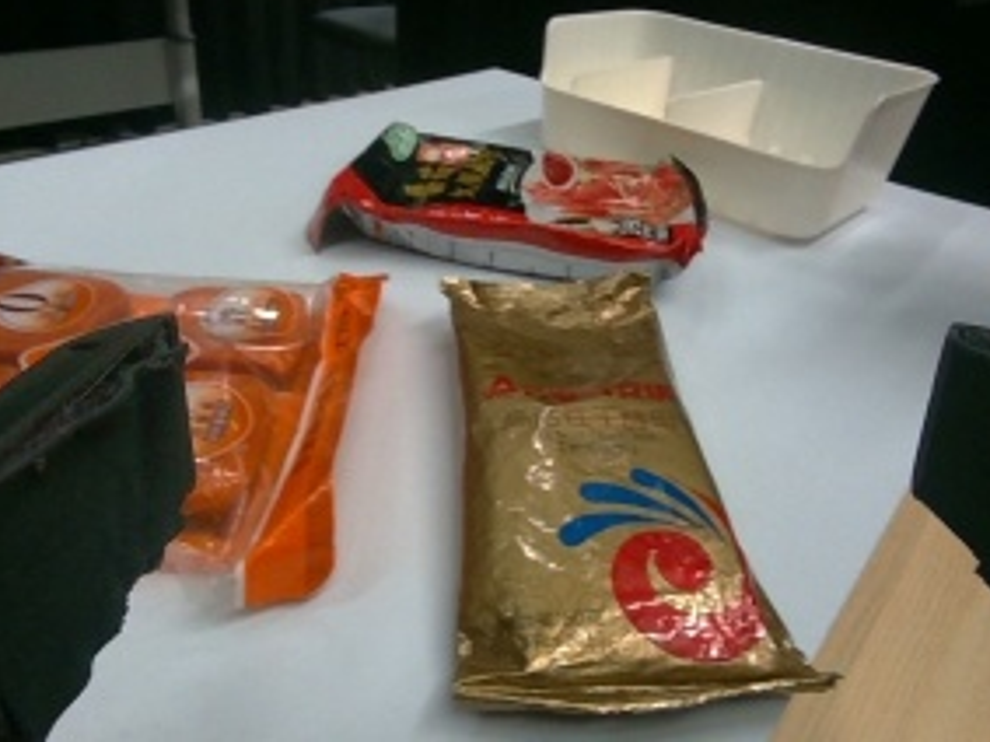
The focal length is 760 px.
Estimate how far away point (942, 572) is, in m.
0.265
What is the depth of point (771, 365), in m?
0.342
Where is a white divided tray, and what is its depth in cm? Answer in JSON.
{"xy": [785, 117], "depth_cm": 55.1}
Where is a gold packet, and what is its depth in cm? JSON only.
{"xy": [620, 621], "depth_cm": 19.3}
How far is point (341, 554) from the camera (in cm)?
22.9
